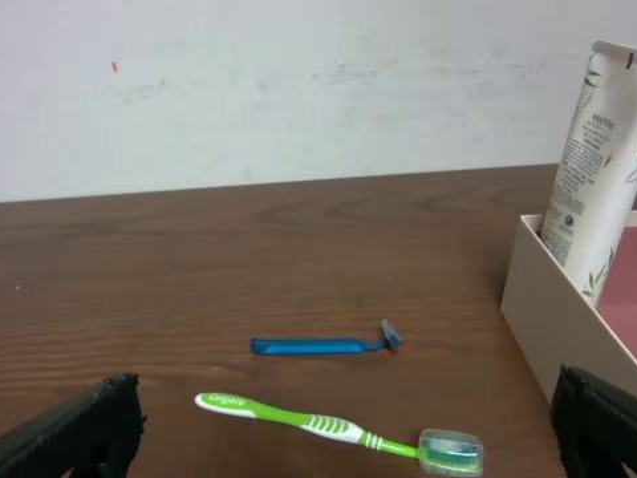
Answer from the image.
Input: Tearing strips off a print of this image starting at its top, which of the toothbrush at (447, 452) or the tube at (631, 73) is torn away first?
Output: the tube
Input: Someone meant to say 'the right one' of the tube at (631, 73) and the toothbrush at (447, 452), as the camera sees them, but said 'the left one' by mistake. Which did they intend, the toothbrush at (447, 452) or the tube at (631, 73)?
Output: the tube
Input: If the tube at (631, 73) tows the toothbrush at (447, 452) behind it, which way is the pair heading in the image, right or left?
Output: right
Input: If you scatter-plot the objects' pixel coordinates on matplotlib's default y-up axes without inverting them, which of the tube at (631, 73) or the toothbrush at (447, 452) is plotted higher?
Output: the toothbrush
